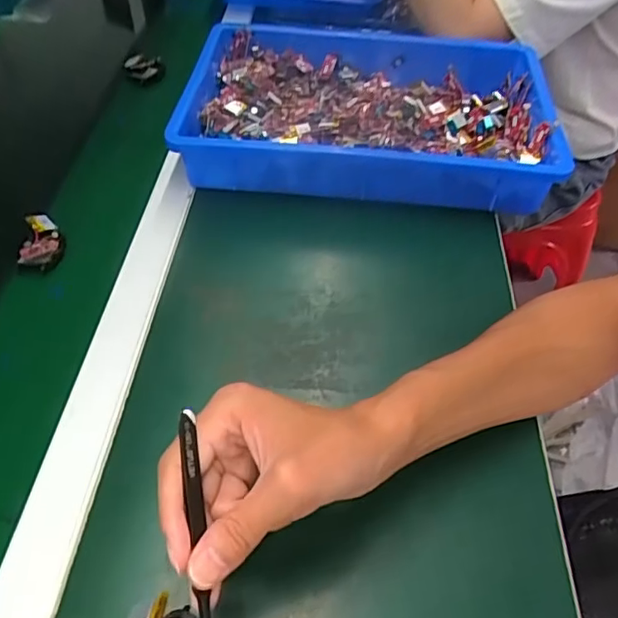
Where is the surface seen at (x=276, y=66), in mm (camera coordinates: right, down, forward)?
(-37, -277, 656)

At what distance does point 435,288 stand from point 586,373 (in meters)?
0.145

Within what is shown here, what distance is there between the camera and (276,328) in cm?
46.2

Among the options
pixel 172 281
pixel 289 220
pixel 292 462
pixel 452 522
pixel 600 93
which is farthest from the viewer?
pixel 600 93

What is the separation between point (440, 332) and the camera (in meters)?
0.467

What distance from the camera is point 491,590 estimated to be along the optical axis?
1.093 feet

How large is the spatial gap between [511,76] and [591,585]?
0.522m

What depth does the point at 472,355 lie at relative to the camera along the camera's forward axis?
0.369m

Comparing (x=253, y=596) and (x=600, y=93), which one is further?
(x=600, y=93)

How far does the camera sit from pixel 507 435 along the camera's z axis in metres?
0.393

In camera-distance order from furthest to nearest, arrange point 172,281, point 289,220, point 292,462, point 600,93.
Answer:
1. point 600,93
2. point 289,220
3. point 172,281
4. point 292,462

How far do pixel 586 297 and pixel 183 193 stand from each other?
375 mm

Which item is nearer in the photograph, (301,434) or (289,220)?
(301,434)

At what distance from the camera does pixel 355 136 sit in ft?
1.884

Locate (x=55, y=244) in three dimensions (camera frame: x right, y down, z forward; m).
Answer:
(-0.225, -0.057, 0.509)

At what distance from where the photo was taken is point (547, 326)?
387 millimetres

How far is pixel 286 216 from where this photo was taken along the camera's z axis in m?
0.548

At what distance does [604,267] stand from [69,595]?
1.529 meters

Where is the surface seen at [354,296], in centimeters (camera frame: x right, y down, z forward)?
(3.9, -1.0, 49.0)

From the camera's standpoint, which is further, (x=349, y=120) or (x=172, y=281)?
(x=349, y=120)

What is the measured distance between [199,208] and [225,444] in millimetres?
304

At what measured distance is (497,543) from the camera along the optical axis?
35.1 cm

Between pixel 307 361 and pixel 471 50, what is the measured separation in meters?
0.454
